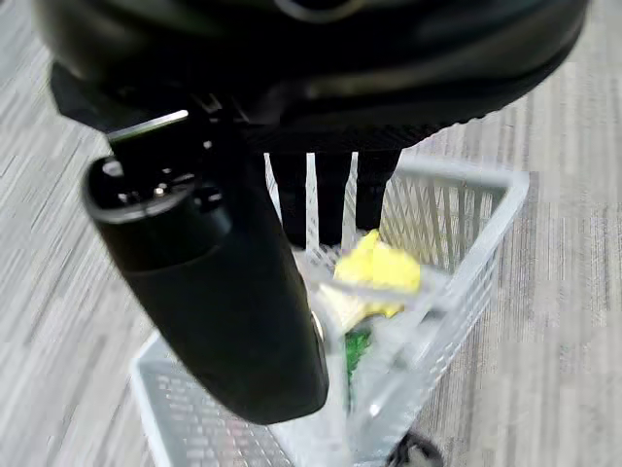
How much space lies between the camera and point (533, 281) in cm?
50.6

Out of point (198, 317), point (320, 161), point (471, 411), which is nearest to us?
point (198, 317)

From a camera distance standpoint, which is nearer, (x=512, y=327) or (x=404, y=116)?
(x=404, y=116)

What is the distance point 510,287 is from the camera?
1.652ft

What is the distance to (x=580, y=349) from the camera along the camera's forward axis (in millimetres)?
464

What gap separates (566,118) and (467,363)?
0.556 m

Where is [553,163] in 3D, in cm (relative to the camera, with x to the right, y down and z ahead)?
(48.5, -15.8, 58.3)

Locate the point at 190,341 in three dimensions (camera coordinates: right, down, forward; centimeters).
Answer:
(-2.9, 2.3, 7.1)

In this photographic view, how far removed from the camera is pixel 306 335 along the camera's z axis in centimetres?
8.5

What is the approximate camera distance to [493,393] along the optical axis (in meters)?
0.459

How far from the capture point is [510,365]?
468 mm

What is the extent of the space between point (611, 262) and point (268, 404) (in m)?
0.678

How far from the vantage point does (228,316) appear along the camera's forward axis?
2.72 inches

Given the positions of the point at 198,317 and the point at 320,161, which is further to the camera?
the point at 320,161

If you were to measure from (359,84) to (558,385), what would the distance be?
60.3 centimetres

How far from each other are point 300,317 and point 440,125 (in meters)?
0.057

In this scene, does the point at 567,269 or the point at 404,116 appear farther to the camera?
the point at 567,269

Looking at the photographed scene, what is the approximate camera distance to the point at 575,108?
61.9 centimetres

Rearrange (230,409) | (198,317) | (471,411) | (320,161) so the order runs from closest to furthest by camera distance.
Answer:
(198,317) → (230,409) → (320,161) → (471,411)

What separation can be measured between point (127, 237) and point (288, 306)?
39 millimetres

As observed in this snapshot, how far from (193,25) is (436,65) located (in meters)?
0.038

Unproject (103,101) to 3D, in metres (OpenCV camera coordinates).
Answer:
(-0.035, -0.024, 0.050)

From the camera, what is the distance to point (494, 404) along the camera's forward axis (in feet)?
1.490
